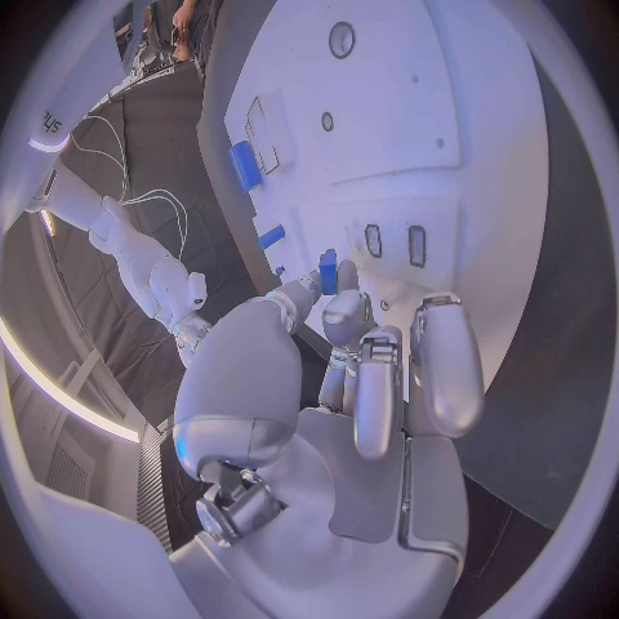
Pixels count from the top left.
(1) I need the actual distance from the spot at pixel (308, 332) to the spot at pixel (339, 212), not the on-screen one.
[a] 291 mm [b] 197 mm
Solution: a
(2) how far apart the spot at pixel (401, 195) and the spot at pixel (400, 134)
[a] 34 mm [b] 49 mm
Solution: a
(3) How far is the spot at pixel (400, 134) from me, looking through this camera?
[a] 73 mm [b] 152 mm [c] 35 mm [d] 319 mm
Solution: a
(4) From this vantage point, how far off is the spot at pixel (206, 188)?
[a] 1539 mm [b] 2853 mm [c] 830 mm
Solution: c
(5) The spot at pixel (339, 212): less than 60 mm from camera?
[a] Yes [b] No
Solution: b
